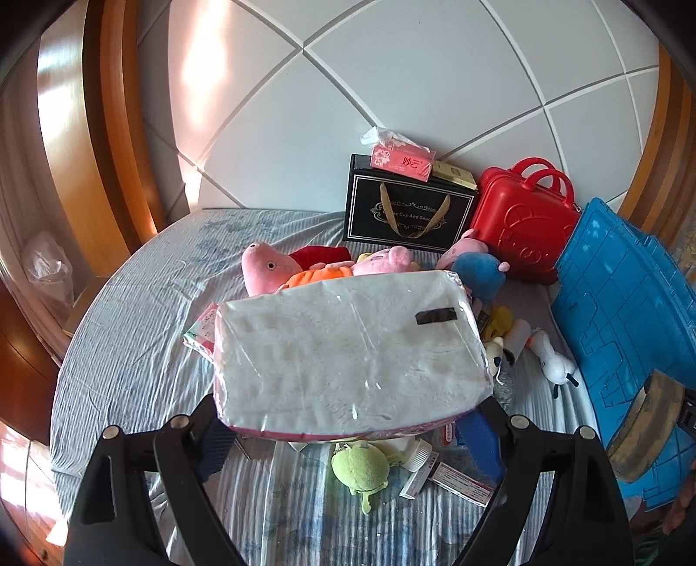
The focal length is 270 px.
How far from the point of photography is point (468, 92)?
44.4 cm

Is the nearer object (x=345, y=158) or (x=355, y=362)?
(x=355, y=362)

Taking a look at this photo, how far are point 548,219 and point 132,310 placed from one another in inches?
35.91

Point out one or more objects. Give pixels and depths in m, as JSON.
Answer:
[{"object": "plastic-wrapped tissue pack", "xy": [348, 353], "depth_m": 0.082}]

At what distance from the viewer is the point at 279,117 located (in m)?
0.522

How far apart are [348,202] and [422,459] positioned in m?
0.494

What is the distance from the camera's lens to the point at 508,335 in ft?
1.428

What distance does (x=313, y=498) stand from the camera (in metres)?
0.272

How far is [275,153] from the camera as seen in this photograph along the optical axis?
59.3 centimetres

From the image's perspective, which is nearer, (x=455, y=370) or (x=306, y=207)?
(x=455, y=370)

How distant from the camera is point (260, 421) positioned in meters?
0.072

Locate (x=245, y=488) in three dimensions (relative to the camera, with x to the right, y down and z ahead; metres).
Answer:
(-0.134, 0.254, 0.267)

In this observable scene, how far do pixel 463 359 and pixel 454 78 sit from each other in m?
0.648

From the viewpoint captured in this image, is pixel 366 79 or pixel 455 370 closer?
pixel 455 370

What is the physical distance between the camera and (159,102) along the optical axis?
17.36 inches

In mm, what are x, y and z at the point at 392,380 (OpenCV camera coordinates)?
(13, 26, 78)

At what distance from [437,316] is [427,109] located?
0.616 m

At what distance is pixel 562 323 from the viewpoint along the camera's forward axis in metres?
0.472
